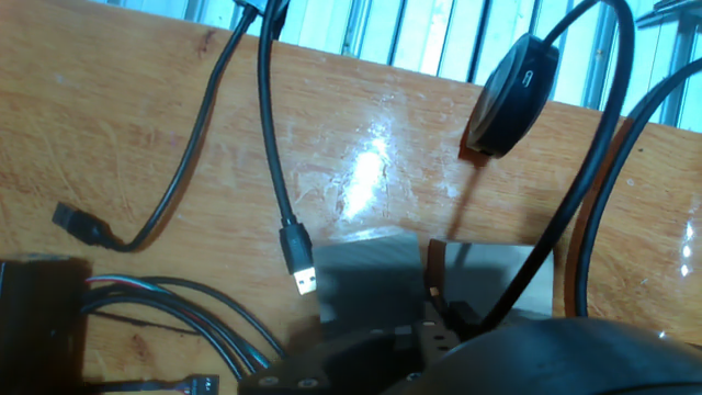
**How far is the block at [368, 269] from where the picture was taken? Report lengths in centimeters. Tell me briefly.**
Estimated at 22.1 centimeters.

**Pixel [682, 149] — depth? Report lengths in centimeters. Tell me briefly.**
It's about 27.6 centimeters away.

**Depth reading at pixel [563, 80]? Report lengths in centimeters. Tell me briefly.**
Close to 28.5 centimeters.

**If I'm looking through this camera, how far away is pixel [519, 51]? Report lengths in centimeters. Tell me briefly.**
21.5 centimeters.

**For this image, determine the depth of pixel [360, 138]. Report lengths in centimeters. Tell me briefly.**
I'd say 27.4 centimeters.

**Checking: how far is pixel [330, 100] from my camera right now? Report lengths in centimeters. Tell me briefly.**
It's 27.5 centimeters away.

**Is the camera more than 22 centimeters away from pixel [654, 123]?**
Yes

**Please tell me the depth of pixel [179, 36] as seen from the camera. Report lengths in centimeters. Tell me briefly.**
27.6 centimeters.

